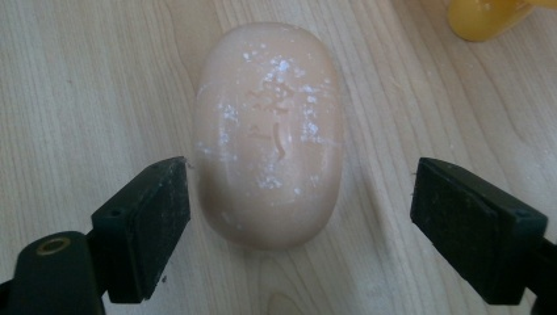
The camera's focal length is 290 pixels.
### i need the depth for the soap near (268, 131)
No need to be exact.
Roughly 10 centimetres.

